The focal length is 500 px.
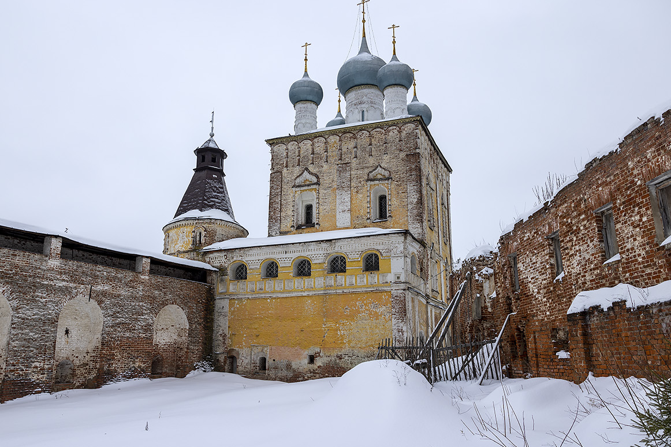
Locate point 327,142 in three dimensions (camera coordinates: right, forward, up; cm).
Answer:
(-39, 2249, 370)

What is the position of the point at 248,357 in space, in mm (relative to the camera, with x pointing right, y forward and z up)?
(-3153, 17783, -4835)

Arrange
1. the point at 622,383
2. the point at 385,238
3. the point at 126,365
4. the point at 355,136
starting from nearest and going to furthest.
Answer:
the point at 622,383 → the point at 126,365 → the point at 385,238 → the point at 355,136

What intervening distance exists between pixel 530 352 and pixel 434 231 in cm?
1325

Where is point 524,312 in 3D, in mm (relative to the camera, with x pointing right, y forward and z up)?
(3499, 9363, -1656)

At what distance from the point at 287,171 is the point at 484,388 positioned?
1566 centimetres

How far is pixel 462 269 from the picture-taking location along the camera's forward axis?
43.5 ft

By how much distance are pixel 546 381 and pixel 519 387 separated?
0.44 meters

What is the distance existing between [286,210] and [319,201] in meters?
1.60

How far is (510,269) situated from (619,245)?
372 cm

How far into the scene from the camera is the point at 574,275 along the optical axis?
7572mm

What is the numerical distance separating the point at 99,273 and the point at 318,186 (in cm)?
1050

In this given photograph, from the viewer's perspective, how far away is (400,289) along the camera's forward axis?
16.6 metres

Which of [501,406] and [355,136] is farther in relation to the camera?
[355,136]

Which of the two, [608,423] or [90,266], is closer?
[608,423]

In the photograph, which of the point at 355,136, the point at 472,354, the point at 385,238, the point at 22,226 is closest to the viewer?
the point at 472,354

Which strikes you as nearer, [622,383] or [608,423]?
[608,423]

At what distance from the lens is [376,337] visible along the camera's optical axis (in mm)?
16422

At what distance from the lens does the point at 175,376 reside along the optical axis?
16.3 m

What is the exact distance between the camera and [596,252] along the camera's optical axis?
700 centimetres

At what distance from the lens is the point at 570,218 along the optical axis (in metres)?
7.70

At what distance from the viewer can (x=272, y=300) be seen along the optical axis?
1799cm

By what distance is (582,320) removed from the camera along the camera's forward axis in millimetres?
6516
